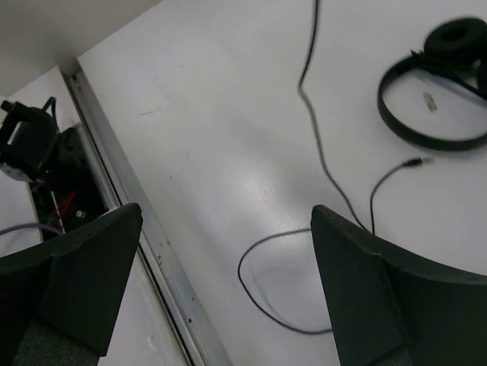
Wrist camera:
- Determine whether the headphones at [456, 46] is positioned to the right of the gripper in the frame.
Options: No | Yes
- Yes
- 0.1 meters forward along the gripper axis — would that still leave it short of the headphones at [456, 46]?
Options: Yes | No
- Yes
